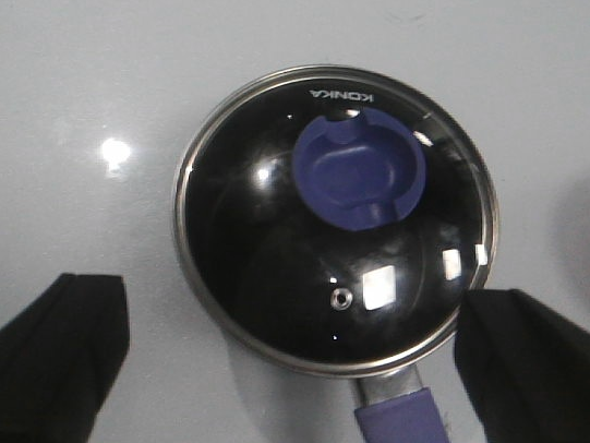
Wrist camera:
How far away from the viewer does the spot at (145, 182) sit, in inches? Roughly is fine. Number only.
15

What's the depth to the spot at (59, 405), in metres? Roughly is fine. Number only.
0.08

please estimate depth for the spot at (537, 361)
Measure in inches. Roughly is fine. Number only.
3

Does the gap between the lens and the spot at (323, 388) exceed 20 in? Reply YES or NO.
NO

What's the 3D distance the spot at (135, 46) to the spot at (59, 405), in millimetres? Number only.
375

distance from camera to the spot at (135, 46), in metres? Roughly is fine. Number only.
0.41

